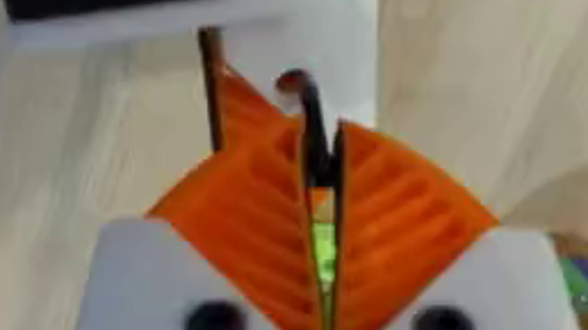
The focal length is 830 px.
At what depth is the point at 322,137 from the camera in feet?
0.640

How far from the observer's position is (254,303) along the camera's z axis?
5.95 inches

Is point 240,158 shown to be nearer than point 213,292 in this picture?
No

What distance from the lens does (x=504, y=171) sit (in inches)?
19.41

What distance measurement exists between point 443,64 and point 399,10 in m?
0.043

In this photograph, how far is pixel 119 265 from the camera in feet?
0.506

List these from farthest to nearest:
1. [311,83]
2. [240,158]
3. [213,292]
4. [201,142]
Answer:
1. [201,142]
2. [311,83]
3. [240,158]
4. [213,292]

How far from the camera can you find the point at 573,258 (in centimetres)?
50.3

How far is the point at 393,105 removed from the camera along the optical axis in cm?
44.5

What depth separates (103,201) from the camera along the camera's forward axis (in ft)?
1.391

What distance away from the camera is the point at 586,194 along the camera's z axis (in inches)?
20.65

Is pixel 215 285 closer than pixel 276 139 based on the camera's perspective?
Yes

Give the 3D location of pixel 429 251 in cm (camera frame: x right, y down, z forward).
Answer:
(2.7, 1.7, 16.6)

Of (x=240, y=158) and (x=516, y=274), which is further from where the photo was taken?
(x=240, y=158)

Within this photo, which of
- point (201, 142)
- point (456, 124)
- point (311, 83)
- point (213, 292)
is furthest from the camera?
point (456, 124)

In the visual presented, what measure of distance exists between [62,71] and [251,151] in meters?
0.226

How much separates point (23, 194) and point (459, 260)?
0.299 metres

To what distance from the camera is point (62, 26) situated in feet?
0.563

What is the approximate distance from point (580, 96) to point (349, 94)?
30.4 cm

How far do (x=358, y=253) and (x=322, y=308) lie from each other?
0.60 inches

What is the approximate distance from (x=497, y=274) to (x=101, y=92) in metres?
0.276

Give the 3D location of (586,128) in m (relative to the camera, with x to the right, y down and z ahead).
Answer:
(0.175, -0.022, 0.496)

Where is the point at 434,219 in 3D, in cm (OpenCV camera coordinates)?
(2.9, 1.1, 17.2)
